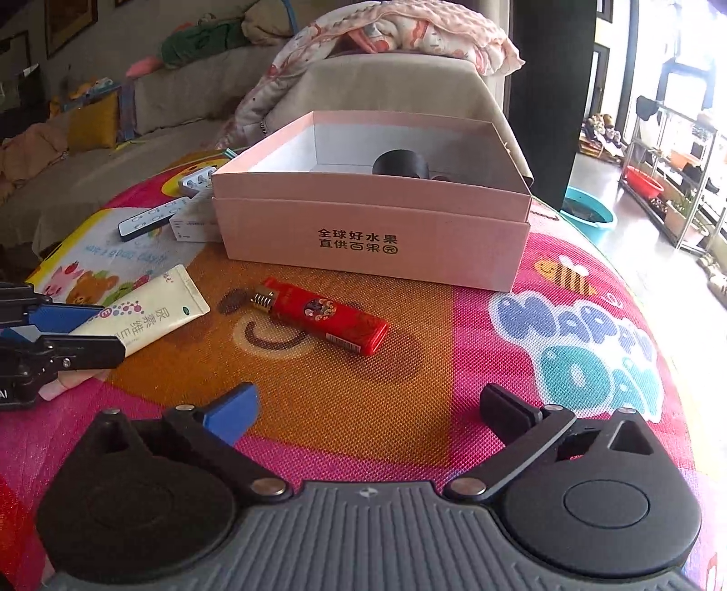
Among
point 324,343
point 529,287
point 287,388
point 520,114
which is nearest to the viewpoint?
point 287,388

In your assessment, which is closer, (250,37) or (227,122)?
(227,122)

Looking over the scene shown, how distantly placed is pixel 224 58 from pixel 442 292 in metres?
1.232

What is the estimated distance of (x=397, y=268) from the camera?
207 mm

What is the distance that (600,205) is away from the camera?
47.26 inches

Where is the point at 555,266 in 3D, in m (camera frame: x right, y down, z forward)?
(0.139, -0.030, 0.224)

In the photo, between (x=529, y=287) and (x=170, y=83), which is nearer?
(x=529, y=287)

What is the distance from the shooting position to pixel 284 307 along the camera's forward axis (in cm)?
18.3

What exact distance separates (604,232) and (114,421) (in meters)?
1.444

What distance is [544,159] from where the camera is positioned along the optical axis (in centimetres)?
86.3

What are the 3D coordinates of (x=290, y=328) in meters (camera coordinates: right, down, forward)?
(-0.043, 0.012, 0.185)

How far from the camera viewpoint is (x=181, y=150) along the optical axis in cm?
72.1

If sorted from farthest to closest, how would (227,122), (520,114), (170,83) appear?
(170,83) → (520,114) → (227,122)

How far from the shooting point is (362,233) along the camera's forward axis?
0.194m

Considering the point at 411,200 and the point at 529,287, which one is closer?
the point at 411,200

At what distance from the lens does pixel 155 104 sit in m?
1.012

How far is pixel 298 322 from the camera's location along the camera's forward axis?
181 millimetres

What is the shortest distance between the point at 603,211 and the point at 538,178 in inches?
22.31

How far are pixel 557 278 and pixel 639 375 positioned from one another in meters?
0.090

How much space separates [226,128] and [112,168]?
41.0 centimetres

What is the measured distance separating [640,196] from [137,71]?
117.96 inches

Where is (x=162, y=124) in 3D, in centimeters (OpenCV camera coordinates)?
(-85.0, -75.2, 106.2)

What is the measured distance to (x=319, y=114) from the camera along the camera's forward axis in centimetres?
32.0
